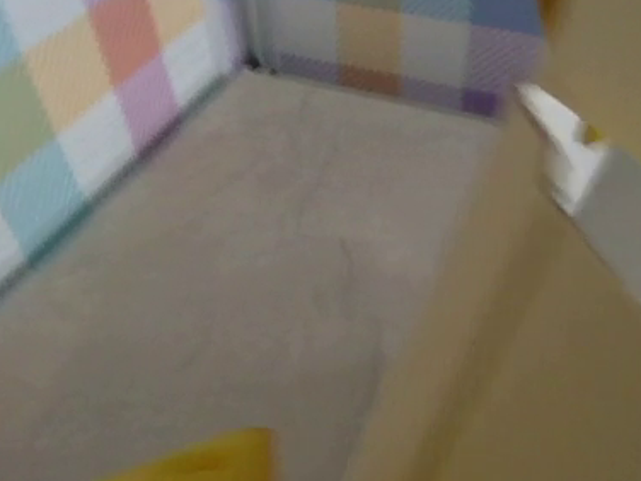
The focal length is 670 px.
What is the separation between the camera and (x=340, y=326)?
568 mm

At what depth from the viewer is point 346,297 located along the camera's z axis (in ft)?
1.94

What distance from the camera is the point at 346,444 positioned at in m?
0.49

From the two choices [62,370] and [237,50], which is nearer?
[62,370]

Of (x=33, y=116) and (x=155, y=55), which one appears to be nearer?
(x=33, y=116)

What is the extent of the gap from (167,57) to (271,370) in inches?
16.49

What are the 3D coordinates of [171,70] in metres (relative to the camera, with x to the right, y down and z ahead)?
(-0.175, -0.200, 0.793)

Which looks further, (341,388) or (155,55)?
(155,55)

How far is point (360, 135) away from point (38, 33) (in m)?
0.34

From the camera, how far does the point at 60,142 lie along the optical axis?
666 millimetres

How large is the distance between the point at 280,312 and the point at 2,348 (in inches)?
9.17

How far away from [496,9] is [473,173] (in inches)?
8.13

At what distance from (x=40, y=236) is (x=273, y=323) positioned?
263 millimetres

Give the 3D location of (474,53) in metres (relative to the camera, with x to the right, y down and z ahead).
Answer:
(0.189, -0.229, 0.801)

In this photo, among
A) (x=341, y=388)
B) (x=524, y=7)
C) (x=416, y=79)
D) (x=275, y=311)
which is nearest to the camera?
(x=341, y=388)

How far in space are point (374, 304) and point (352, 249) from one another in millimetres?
70

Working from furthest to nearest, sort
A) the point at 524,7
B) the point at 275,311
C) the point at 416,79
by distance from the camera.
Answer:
the point at 416,79, the point at 524,7, the point at 275,311

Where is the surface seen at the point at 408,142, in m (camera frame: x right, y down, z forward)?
(0.099, -0.110, 0.743)

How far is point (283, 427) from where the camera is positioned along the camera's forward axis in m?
0.51

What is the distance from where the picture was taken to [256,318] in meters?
0.58

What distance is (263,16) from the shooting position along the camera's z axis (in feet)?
2.91

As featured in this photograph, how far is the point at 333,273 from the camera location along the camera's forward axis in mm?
612

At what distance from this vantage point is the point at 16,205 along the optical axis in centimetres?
63.6
